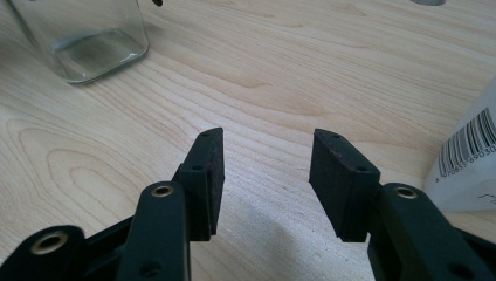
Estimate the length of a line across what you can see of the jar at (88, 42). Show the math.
Actual size ≈ 9.7 cm
Edge pixels: (33, 42), (147, 42)
Size in pixels = 147 - 33 = 114 px
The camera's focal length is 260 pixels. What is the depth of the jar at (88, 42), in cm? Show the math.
Distance = focal length × actual size / size in pixels = 260 × 9.7 / 114 = 22.1 cm
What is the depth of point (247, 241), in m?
0.123
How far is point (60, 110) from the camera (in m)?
0.172
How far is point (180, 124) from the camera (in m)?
0.167
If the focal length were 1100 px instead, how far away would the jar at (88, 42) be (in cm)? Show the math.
Distance = focal length × actual size / size in pixels = 1100 × 9.7 / 114 = 93.6 cm
